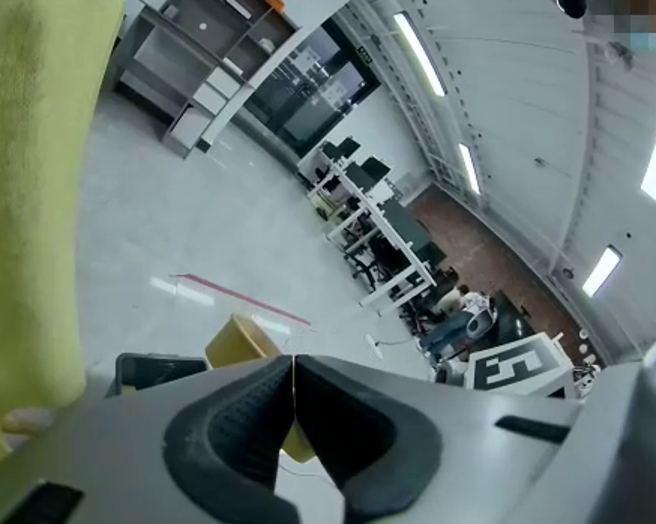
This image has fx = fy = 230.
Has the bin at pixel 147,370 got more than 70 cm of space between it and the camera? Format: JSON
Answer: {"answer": false}
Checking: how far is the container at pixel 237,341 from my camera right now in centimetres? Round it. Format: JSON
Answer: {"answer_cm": 18}
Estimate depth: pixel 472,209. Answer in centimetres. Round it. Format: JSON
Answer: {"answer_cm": 456}
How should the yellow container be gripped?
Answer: Grip it gently by its rim or side and keep it upright in case something is inside.
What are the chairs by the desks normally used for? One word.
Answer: Sitting
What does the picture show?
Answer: A tilted wide-angle view from a gripper shows a large room with a grey floor, desks and chairs, shelving, a seated person and a yellow container near the black gripper fingers.
